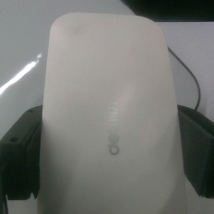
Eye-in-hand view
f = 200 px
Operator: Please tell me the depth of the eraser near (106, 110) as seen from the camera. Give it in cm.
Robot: It's roughly 8.2 cm from the lens.
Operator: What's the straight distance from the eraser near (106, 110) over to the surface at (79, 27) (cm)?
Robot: Around 4.3 cm.
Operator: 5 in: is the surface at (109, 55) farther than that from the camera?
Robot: no
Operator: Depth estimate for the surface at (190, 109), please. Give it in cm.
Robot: About 9.1 cm from the camera.
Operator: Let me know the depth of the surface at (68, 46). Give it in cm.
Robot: Looks like 9.1 cm.
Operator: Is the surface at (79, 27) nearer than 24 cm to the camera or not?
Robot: yes
